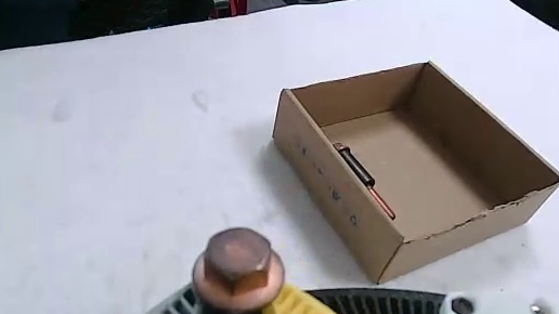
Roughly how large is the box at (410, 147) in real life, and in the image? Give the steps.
Physical span ≈ 19.4 cm
Opposite edges: (360, 75), (476, 242)
Span in pixels = √((476 − 360)² + (242 − 75)²) = 203 px
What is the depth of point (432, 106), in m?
0.510
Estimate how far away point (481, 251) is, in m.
0.420
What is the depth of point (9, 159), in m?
0.419
